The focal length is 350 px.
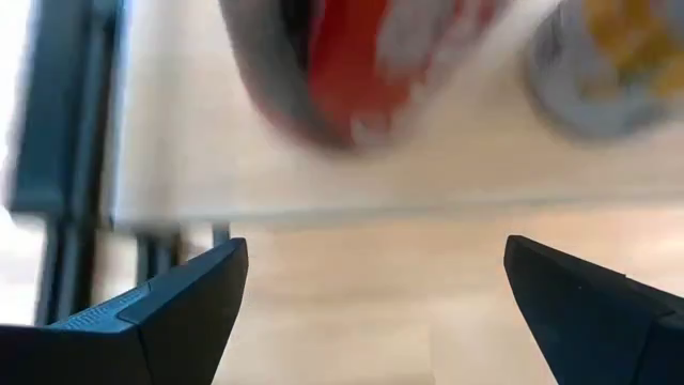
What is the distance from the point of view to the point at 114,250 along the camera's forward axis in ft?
0.771

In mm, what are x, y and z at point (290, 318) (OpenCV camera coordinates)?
(-38, 87, 245)

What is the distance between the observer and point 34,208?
22.4cm

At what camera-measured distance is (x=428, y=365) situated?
247 mm

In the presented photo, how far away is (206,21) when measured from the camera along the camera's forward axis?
11.64 inches

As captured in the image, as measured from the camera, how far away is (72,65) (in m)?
0.253

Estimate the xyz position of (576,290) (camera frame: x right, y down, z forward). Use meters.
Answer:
(0.052, 0.021, 0.077)

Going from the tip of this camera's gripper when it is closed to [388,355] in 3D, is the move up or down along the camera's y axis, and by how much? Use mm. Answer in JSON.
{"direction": "down", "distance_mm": 95}

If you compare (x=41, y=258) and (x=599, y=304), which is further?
(x=41, y=258)

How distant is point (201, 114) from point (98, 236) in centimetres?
11.4

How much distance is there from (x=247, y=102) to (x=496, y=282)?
9.64 inches

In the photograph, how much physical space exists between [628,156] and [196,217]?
0.377 meters

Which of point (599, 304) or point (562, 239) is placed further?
point (562, 239)

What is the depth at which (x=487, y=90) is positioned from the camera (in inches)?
12.31

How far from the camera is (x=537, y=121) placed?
0.311 meters

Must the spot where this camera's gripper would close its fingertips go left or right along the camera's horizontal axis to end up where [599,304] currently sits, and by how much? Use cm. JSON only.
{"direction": "right", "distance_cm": 4.3}

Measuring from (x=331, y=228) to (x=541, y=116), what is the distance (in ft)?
0.715

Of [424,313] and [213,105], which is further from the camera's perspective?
[213,105]

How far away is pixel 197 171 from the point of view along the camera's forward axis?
262 millimetres

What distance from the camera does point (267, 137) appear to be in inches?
10.87

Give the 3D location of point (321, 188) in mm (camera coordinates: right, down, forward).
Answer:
(-18, -5, 271)

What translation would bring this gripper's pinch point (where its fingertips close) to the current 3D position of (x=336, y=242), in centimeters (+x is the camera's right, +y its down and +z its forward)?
(-1.6, 1.6, 15.3)

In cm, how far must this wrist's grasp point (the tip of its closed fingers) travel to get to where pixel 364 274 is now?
15.4

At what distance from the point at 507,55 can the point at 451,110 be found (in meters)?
0.087

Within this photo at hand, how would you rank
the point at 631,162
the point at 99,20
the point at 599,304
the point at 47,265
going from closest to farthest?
1. the point at 599,304
2. the point at 47,265
3. the point at 99,20
4. the point at 631,162

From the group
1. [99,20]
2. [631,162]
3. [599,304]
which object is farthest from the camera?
[631,162]

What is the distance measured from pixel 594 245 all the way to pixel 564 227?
0.029m
